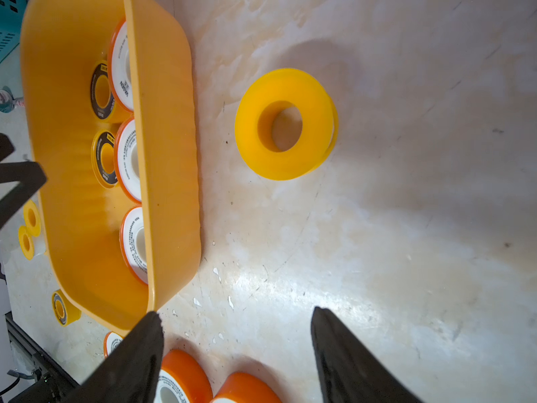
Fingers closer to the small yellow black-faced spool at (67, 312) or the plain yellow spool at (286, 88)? The plain yellow spool
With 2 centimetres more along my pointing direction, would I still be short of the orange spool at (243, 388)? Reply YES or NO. YES
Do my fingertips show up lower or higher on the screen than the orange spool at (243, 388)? Higher
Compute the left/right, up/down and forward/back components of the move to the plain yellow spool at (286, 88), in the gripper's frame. Right by 2.5 centimetres; up by 8.1 centimetres; forward by 7.5 centimetres
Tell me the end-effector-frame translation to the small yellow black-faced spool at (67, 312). Left by 26.5 centimetres; down by 21.7 centimetres; forward by 17.0 centimetres
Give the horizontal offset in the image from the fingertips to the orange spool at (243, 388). Right by 0.3 centimetres
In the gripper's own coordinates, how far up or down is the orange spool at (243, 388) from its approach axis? Down by 12.8 centimetres
